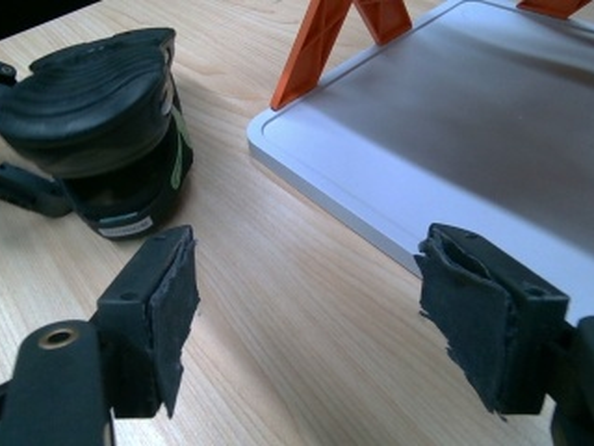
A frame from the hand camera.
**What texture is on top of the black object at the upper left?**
Curved ridges or grooves

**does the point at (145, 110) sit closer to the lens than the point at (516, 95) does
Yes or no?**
Yes.

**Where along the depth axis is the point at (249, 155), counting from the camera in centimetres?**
About 25.8 cm.

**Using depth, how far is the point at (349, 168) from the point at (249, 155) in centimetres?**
About 6.6 cm.

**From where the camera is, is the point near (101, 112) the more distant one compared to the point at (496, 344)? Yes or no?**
Yes.

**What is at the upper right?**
It is a flat white board or tray with orange supports on it.

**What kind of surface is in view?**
A light wooden tabletop

